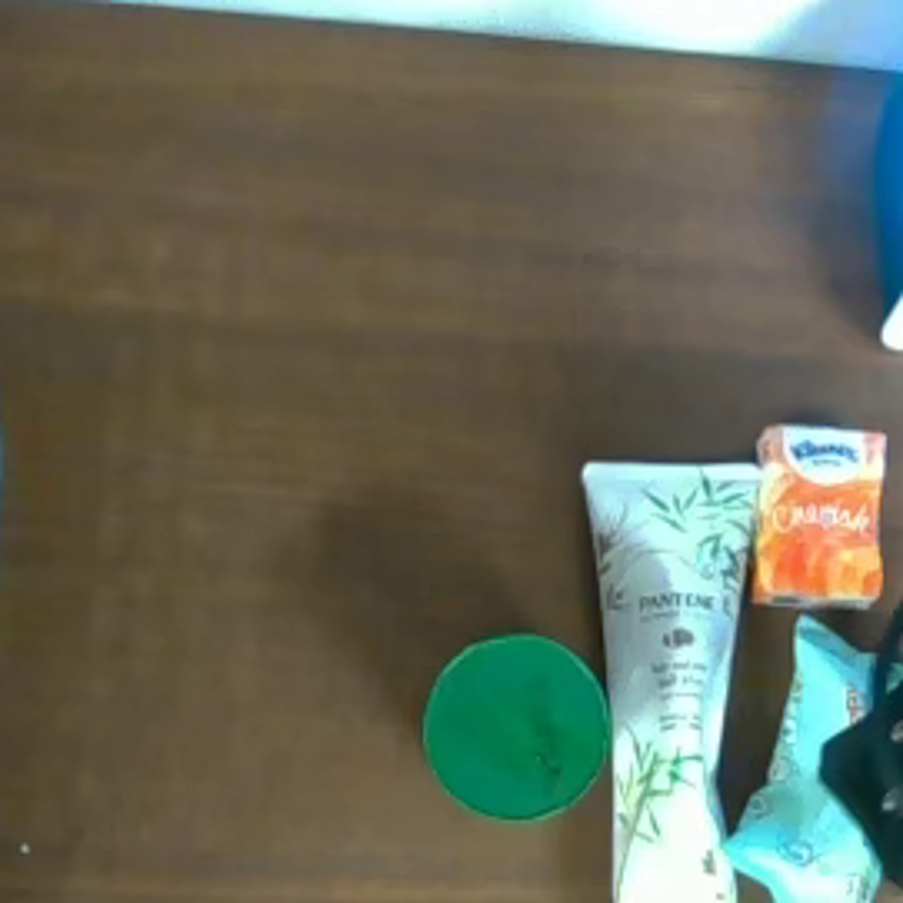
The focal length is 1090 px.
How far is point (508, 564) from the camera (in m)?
0.475
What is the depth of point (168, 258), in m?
0.488
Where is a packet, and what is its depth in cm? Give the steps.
Pixel: (821, 464)
Edge pixels: (817, 606), (821, 432)
Size in pixels = √((821 − 817)² + (606 − 432)²) = 174 px
Actual size ≈ 7.4 cm
Distance = focal length × actual size / size in pixels = 1090 × 7.4 / 174 = 46.4 cm
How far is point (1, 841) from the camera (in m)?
0.444
